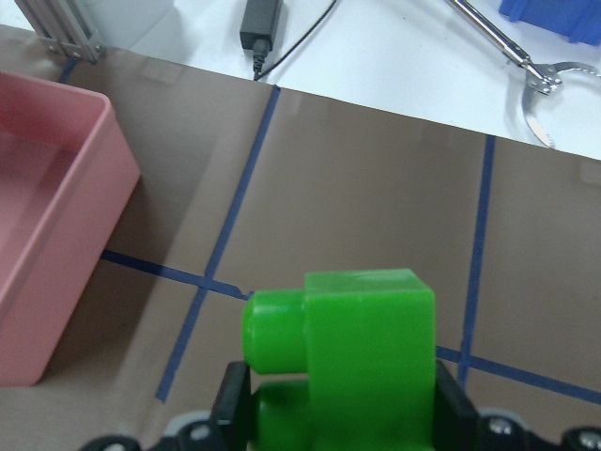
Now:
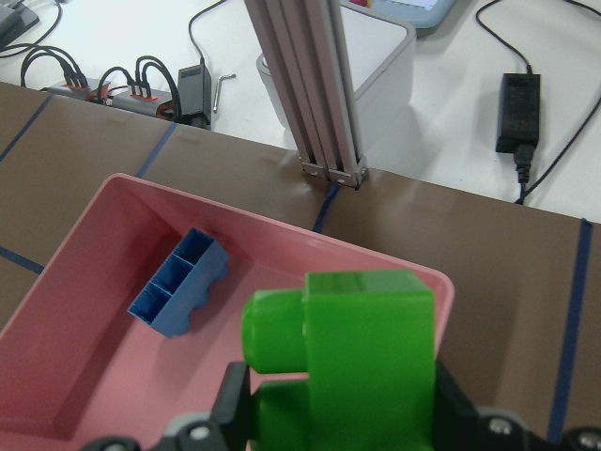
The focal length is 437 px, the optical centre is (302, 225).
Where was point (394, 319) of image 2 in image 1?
moved
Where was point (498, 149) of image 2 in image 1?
[244, 46]
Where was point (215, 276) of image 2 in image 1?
out of view
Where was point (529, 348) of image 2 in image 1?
[215, 181]
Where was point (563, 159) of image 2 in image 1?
[295, 54]
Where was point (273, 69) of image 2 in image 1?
out of view
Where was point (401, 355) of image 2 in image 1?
moved
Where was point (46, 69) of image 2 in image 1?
out of view
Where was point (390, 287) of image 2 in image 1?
moved
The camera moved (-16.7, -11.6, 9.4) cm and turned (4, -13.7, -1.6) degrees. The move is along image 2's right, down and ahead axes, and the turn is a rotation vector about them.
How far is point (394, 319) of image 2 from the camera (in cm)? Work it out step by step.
Same point in image 1: it moved, so can't triangulate
Depth by eye ≈ 12.9 cm
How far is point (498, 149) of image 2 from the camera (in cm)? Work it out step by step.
Same point in image 1: (244, 46)
Lens distortion: small
With the camera's turn undone = (244, 46) rotated by (-4, 13.7, 1.6) degrees = (354, 81)
Parallax in x = 354 − 498 = -144 px
Pixels from centre = 354 − 302 = 52 px
Depth = (focal length × move right − pixels from centre × move ahead) / parallax = (437 × (-16.7) − 52 × 9.4) / (-144) = (-7297.9 − 488.8) / (-144) = -7786.7 / (-144) = 54.1 cm
